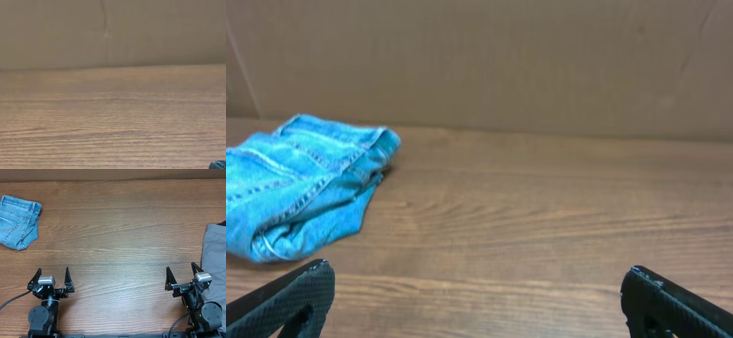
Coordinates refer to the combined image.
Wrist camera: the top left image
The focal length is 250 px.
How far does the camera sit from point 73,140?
398 mm

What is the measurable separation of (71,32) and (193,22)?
277 millimetres

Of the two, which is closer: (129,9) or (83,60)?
(129,9)

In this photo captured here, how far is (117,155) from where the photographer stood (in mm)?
363

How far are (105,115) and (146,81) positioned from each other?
0.146 m

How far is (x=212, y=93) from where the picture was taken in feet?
1.614

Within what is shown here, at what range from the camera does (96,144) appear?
38.6 cm

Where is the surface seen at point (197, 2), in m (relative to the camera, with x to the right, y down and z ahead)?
(0.175, -0.171, 0.542)

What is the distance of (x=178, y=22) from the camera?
0.569 metres

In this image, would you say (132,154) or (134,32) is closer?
(132,154)

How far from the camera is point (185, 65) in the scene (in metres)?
0.611

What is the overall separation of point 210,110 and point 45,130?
283 mm

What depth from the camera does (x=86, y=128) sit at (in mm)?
425

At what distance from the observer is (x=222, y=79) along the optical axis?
1.752ft

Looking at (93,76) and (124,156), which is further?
(93,76)

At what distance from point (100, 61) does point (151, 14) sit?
171 millimetres

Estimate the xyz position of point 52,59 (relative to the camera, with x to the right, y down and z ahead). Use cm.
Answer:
(-16.1, -6.6, 65.3)
